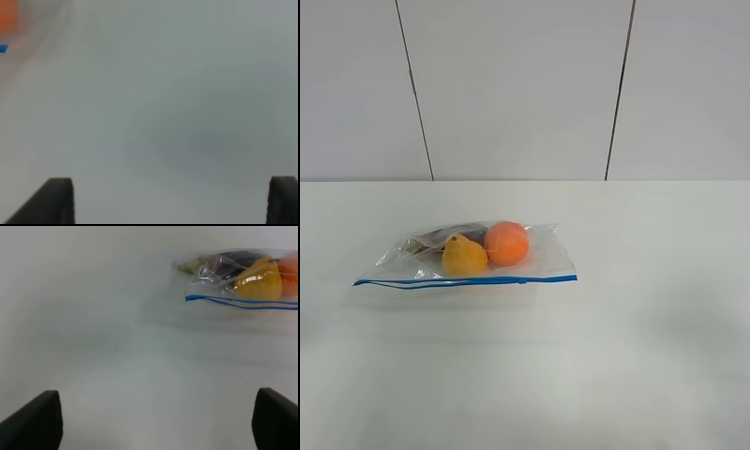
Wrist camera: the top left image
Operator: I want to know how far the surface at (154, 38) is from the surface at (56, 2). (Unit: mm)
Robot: I get 144 millimetres.
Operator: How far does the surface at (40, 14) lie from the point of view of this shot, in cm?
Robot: Its depth is about 57.1 centimetres.
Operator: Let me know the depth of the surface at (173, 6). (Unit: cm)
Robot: It's roughly 54.8 centimetres from the lens.
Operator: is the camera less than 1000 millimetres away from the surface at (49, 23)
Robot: yes
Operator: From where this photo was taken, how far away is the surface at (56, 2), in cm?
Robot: The depth is 58.2 centimetres.
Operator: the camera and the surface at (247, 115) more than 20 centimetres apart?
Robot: yes
